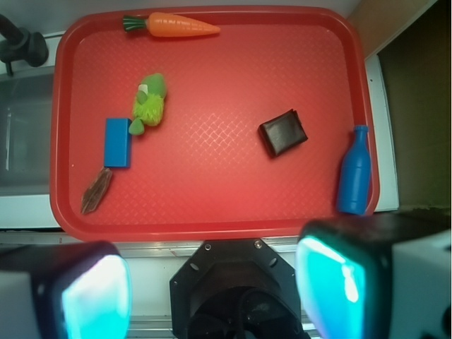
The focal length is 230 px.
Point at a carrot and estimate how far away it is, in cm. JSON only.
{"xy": [173, 25], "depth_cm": 29.5}
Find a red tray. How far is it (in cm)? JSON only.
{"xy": [212, 222], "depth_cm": 29.4}
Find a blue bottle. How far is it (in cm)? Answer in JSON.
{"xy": [354, 171], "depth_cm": 27.9}
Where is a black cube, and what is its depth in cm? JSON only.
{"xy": [283, 132], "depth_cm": 28.4}
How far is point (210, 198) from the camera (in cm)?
29.7
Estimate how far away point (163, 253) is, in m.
0.29
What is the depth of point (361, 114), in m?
0.30
